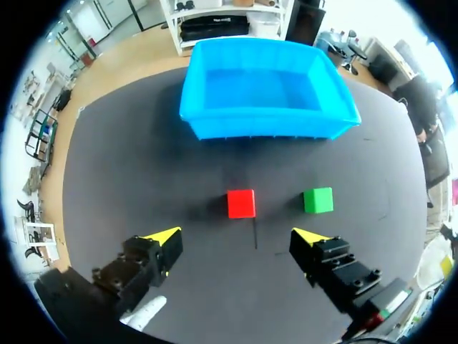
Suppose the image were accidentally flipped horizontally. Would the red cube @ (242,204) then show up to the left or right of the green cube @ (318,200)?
Right.
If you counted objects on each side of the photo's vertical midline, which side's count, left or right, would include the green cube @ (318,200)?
Right.
